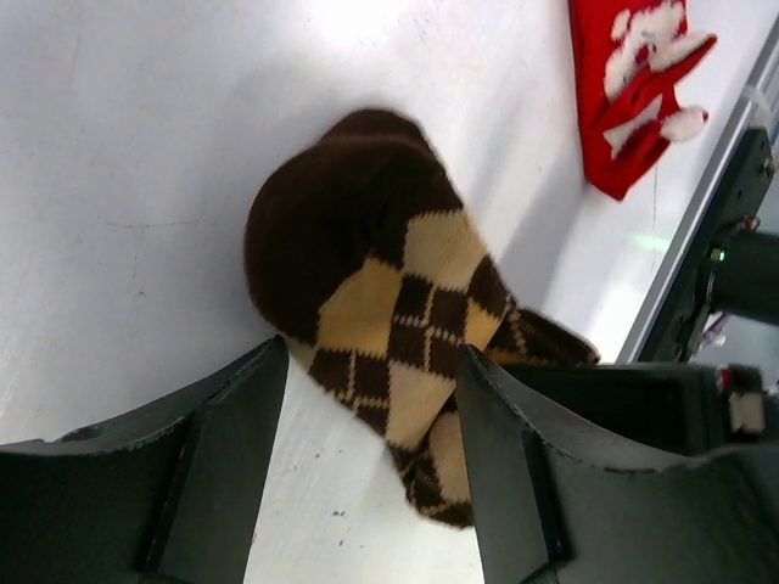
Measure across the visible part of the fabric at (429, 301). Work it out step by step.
Actual span ≈ 7.0 cm
Opposite edges: (322, 387), (488, 256)
Span in the image = √((488 − 322)² + (387 − 256)²) = 211 px
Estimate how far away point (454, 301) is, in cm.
16.1
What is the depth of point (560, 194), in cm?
22.3
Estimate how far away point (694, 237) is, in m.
0.330
